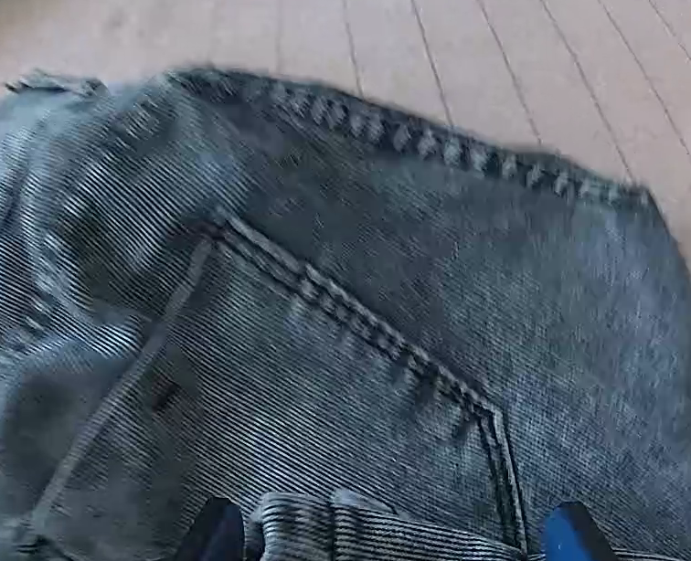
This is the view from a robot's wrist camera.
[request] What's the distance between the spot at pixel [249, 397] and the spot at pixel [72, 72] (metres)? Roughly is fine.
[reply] 0.22 m.
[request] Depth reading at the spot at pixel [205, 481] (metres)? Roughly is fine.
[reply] 0.13 m.
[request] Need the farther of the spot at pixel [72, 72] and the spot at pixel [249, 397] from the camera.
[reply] The spot at pixel [72, 72].
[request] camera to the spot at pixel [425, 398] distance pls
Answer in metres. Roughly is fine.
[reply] 0.14 m.
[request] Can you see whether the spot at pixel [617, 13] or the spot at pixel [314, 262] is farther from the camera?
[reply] The spot at pixel [617, 13].
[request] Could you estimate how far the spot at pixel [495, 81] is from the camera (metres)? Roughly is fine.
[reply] 0.21 m.
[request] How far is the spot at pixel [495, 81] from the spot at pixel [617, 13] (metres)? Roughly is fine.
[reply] 0.09 m.
